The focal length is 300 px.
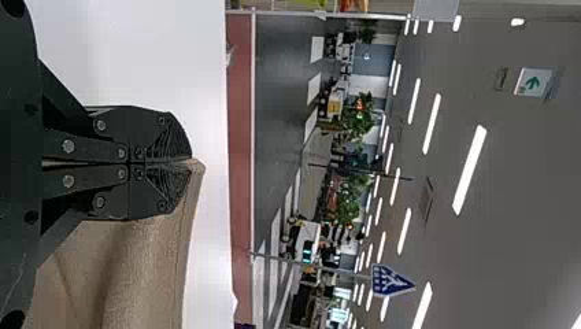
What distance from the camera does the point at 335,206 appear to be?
37.872 ft

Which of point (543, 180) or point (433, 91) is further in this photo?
point (433, 91)

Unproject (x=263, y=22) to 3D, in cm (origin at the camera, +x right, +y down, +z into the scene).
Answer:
(-29.1, -151.6, 318.5)

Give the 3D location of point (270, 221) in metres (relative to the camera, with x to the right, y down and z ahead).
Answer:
(-0.316, 0.914, 4.669)

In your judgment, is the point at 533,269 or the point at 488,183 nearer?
the point at 533,269

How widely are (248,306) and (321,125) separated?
5.704 m

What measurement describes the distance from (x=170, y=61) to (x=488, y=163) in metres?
4.046

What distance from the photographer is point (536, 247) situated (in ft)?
8.236

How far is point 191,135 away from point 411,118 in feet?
28.235

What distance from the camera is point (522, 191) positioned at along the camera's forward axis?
2.788 metres

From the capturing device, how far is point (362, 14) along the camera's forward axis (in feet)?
4.016

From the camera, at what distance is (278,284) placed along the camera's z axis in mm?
6044

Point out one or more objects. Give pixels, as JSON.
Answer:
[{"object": "towel", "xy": [144, 273]}]

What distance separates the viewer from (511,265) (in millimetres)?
2831

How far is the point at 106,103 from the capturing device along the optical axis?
11.91 inches

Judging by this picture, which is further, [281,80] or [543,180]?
[281,80]

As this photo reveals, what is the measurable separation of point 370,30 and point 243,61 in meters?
11.355

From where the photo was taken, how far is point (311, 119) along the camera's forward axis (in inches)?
299.12
